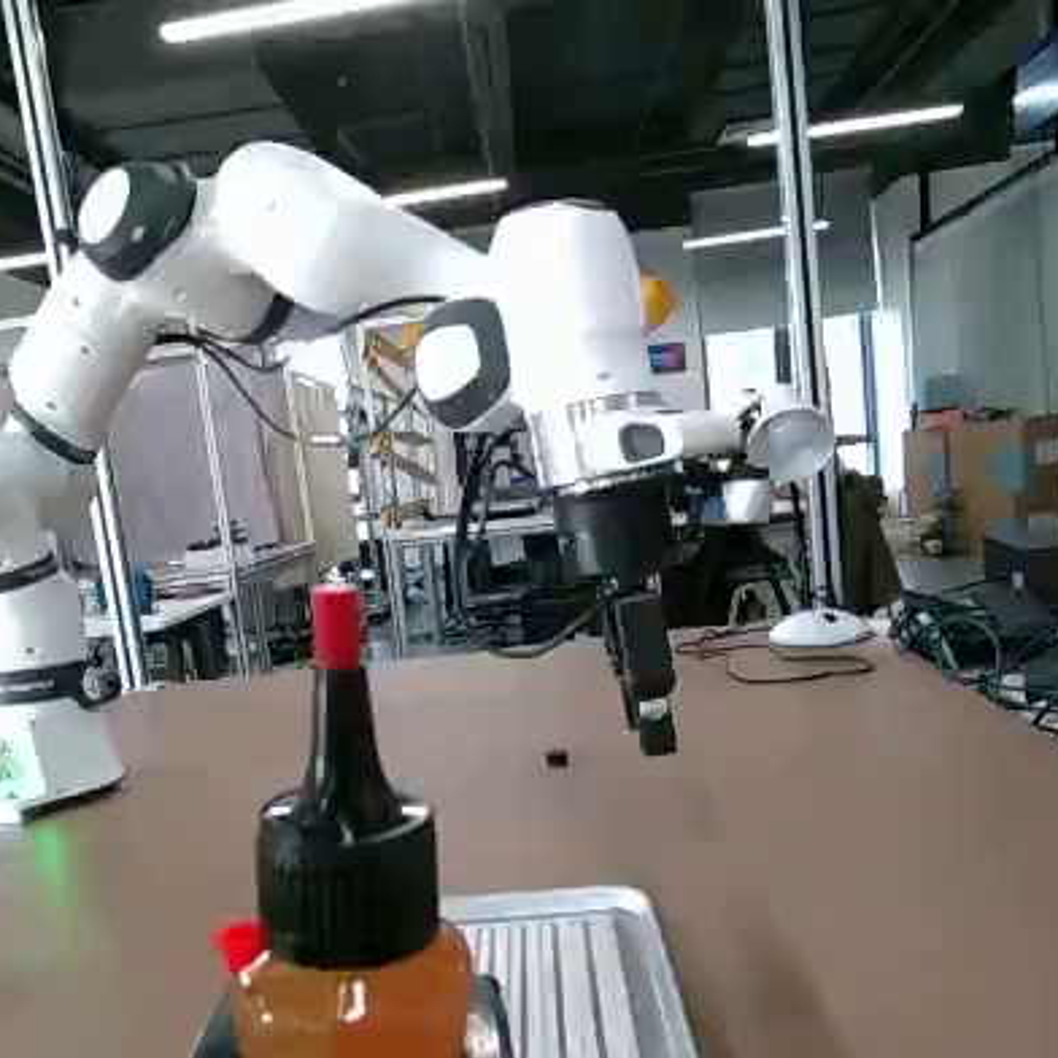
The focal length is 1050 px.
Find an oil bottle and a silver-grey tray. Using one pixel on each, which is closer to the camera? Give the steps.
Oil bottle: at (349, 1013), depth ≈ 11.4 cm
Silver-grey tray: at (576, 956), depth ≈ 63.3 cm
Compare the depths: 11.4 < 63.3
Answer: oil bottle
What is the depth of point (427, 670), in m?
1.626
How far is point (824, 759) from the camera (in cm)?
95.6
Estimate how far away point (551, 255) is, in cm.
67.0
